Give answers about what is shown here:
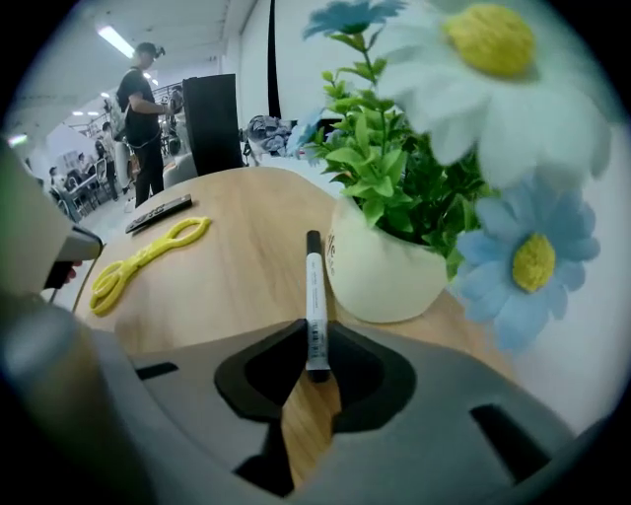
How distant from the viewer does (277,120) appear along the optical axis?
0.91 metres

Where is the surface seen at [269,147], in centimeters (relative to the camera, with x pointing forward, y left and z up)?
(92.3, 35.4, 72.9)

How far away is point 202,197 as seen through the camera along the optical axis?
10.98 inches

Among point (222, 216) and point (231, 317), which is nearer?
point (231, 317)

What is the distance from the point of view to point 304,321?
10.5 centimetres

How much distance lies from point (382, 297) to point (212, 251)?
195 millimetres

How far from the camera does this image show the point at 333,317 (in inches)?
4.66

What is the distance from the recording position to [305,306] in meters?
0.13

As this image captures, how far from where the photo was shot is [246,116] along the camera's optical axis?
4.297 feet

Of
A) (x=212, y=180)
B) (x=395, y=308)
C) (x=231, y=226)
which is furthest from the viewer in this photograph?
(x=212, y=180)

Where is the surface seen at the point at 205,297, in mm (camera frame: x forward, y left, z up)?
(121, 111, -49)

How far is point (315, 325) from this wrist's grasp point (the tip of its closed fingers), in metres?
0.009

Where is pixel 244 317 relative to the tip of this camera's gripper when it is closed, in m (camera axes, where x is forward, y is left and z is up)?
(0.007, 0.058, -0.007)

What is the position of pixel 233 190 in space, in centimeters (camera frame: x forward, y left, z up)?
(30.1, 19.7, 13.2)

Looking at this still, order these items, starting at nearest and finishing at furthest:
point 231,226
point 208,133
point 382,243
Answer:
1. point 382,243
2. point 231,226
3. point 208,133

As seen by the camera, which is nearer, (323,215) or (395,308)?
(395,308)

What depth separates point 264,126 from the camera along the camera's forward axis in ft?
2.76

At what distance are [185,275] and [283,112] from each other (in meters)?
1.63

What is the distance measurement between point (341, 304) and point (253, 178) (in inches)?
15.61

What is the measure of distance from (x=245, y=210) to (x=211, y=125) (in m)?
1.26

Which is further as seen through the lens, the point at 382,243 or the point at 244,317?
the point at 244,317

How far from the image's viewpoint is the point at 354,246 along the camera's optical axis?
0.304 feet

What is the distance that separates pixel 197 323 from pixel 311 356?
0.341 feet

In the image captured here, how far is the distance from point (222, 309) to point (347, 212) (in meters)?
0.14

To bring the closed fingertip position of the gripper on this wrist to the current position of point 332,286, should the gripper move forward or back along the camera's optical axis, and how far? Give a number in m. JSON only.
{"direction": "forward", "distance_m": 0.026}

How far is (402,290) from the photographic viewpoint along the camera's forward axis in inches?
3.39

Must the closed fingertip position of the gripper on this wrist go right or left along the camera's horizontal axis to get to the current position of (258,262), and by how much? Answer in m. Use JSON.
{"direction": "left", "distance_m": 0.060}
